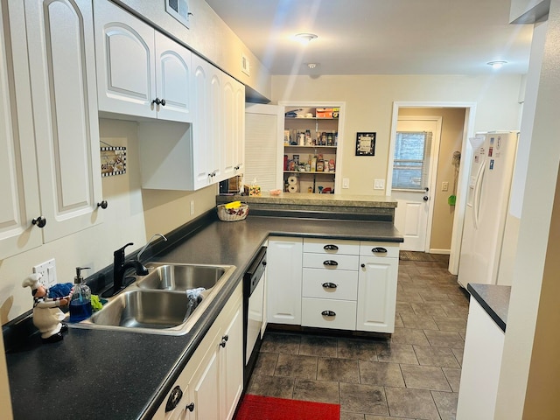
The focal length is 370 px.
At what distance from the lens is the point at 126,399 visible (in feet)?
3.35

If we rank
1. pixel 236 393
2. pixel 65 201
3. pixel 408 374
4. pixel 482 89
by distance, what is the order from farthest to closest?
pixel 482 89 > pixel 408 374 > pixel 236 393 > pixel 65 201

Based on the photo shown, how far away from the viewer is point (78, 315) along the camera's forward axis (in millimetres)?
1428

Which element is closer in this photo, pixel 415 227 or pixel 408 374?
pixel 408 374

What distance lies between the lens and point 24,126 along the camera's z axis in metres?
0.87

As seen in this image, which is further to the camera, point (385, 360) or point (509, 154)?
point (509, 154)

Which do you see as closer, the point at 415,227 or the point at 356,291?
the point at 356,291

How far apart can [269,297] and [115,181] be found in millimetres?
1664

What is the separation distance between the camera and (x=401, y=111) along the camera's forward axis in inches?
216

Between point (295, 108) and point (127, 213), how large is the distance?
383 cm

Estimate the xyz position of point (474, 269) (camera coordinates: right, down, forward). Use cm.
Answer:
(205, 62, 390)

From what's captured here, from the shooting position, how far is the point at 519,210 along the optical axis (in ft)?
5.87

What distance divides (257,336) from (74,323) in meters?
1.48

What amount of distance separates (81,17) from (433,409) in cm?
264

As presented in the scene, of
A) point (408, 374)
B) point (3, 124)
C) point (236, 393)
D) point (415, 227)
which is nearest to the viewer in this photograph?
point (3, 124)

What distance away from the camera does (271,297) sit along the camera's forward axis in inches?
120

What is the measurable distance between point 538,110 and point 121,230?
72.2 inches

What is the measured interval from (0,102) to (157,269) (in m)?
1.36

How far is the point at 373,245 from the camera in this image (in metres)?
2.86

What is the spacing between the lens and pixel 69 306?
142cm

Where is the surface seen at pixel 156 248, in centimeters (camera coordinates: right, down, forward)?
(-76, 23, 226)

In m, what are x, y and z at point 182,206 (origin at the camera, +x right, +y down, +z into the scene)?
(-0.71, -0.03, 2.69)

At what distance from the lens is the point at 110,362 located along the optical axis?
1188 mm
